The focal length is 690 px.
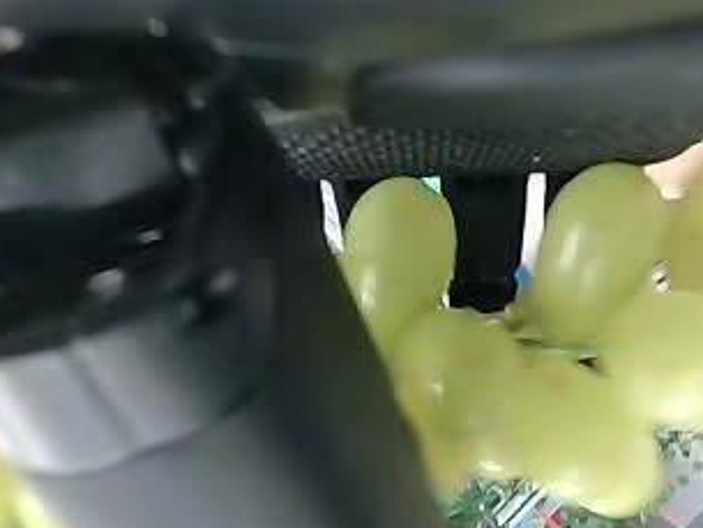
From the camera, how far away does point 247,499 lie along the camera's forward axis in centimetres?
6.2

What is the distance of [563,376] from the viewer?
0.096 m

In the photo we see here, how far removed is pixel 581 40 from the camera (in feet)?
0.189

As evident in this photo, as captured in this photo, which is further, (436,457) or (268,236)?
(436,457)

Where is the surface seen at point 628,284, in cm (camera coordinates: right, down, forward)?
(4.0, 0.3, 10.0)

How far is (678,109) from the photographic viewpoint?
71mm

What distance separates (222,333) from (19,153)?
0.81 inches

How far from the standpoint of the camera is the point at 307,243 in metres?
0.066

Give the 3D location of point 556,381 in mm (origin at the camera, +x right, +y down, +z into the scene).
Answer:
(29, 16, 95)

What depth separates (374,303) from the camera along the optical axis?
105 mm

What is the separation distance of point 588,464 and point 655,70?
5.4cm

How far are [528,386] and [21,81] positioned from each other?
6.9 centimetres

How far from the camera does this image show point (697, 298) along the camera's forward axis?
99mm

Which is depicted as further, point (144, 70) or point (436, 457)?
point (436, 457)

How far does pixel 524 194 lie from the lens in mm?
124

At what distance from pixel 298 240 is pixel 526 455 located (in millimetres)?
49

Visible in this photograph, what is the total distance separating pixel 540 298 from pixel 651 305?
1.6cm

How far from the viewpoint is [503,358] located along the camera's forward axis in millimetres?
98

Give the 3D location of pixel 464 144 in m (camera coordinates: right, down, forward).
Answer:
(0.014, -0.015, 0.091)

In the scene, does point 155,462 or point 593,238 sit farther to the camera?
point 593,238
